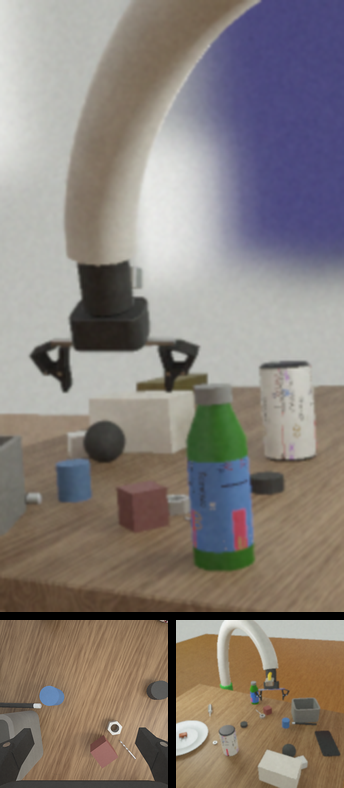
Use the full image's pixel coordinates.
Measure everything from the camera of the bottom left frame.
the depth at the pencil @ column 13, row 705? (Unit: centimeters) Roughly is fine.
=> 22 centimeters
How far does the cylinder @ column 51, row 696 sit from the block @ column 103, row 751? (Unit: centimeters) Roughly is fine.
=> 14 centimeters
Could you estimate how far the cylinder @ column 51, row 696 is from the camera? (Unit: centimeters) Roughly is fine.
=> 19 centimeters
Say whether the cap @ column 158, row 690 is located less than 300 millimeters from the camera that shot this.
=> Yes
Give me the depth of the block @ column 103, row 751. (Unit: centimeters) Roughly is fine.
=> 19 centimeters
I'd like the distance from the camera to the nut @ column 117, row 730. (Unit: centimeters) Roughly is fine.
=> 21 centimeters
